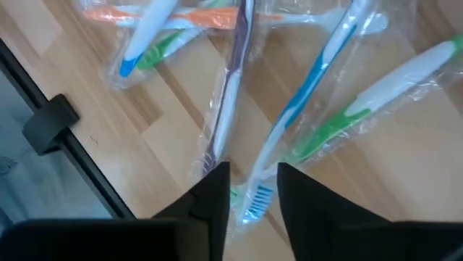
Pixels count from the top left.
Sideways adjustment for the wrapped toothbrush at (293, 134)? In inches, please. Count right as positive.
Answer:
+1.2
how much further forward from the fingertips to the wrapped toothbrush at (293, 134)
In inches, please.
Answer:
1.9
